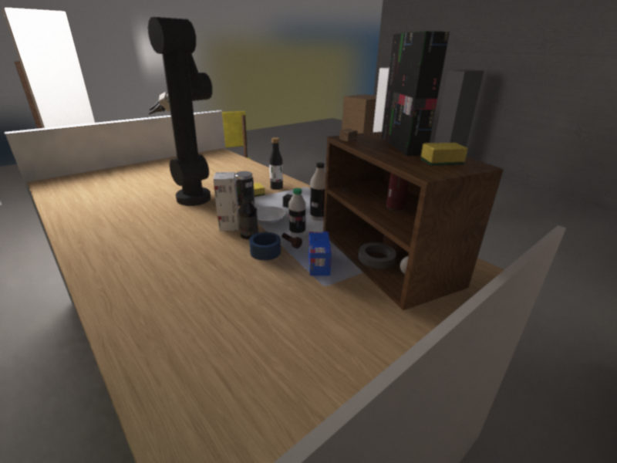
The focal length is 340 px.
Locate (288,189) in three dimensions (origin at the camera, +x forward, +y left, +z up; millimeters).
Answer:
(1614, 92, 197)

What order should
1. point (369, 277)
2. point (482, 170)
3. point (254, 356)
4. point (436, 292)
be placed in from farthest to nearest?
point (369, 277)
point (436, 292)
point (482, 170)
point (254, 356)

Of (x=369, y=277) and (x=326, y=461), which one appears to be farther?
(x=369, y=277)

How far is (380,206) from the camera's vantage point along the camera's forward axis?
1014mm

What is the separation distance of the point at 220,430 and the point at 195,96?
4.157 ft

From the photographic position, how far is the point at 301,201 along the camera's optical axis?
1.16 meters

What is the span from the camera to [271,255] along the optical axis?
42.30 inches

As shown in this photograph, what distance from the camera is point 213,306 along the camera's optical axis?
2.897 ft

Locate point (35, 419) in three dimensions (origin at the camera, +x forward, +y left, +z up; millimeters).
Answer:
(1378, 1091, -752)

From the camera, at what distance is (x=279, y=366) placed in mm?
723

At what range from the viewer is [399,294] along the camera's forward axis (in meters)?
0.92

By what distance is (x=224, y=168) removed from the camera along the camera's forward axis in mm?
1868

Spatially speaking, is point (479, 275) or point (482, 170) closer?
point (482, 170)

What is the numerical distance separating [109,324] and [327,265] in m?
0.57

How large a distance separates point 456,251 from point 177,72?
1.08 metres

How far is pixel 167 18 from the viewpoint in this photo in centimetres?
113.5

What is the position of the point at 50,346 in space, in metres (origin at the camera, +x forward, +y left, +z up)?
(1.706, 1.278, -0.571)

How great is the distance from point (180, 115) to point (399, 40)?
80.8cm

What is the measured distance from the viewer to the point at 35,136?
1.60 metres

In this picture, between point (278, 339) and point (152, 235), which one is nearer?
point (278, 339)

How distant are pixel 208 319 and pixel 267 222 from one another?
500 millimetres

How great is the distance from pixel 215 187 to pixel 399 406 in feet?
2.88

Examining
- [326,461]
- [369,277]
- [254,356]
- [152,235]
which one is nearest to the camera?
[326,461]
